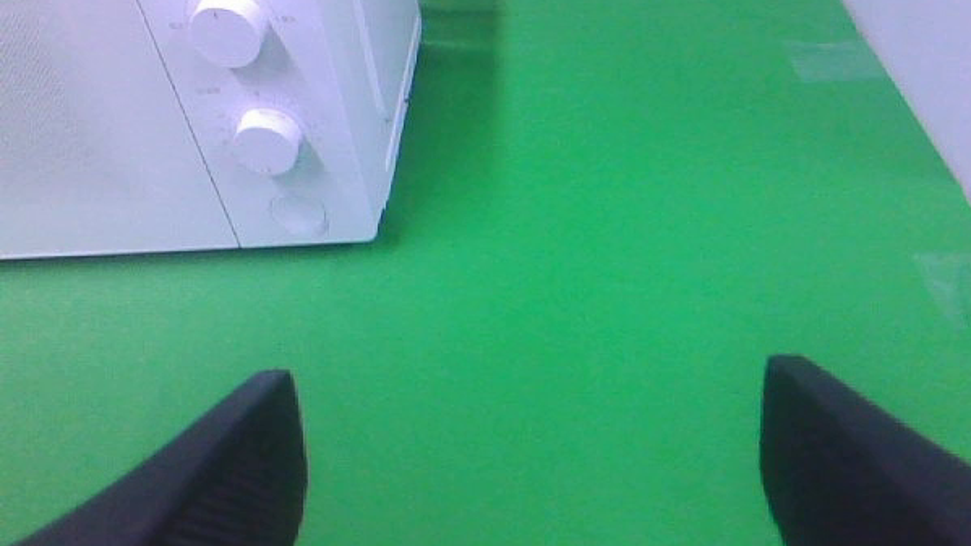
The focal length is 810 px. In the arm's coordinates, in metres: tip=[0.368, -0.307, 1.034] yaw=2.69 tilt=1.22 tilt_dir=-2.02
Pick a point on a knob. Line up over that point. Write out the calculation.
Knob: at (229, 25)
Spot straight below the gripper: below the picture
Gap right in the picture ~ -0.141 m
Gap up in the picture ~ 0.300 m
Picture right, in the arm's axes = (cos(yaw), sin(yaw)) = (cos(2.69), sin(2.69)) = (-0.900, 0.436)
Picture up, in the arm's axes = (-sin(yaw), cos(yaw)) = (-0.436, -0.900)
Move = gap right * picture right + gap up * picture up = -0.141 * (-0.900, 0.436) + 0.300 * (-0.436, -0.900) = (-0.004, -0.331) m
New position = tip + move = (0.368, -0.307) + (-0.004, -0.331) = (0.364, -0.638) m
Distance to move = sqrt((-0.004)**2 + (-0.331)**2) = 0.331 m
Lined up before the move (within 0.02 m)? 0.331 >= 0.02, so no
